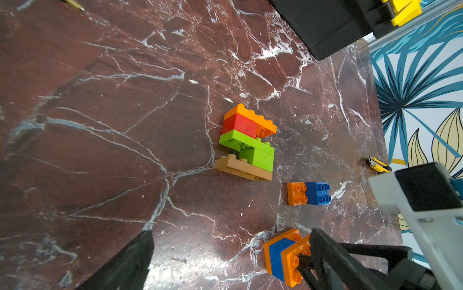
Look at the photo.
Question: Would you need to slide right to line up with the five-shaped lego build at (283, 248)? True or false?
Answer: true

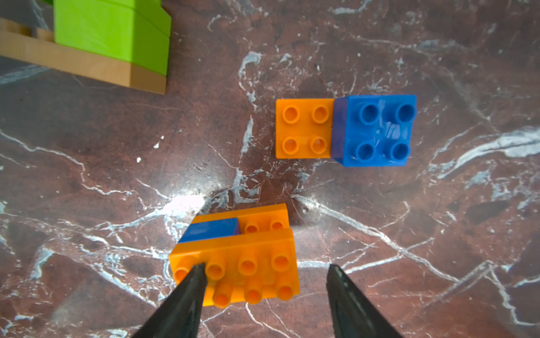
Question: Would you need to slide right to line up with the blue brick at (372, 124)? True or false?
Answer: true

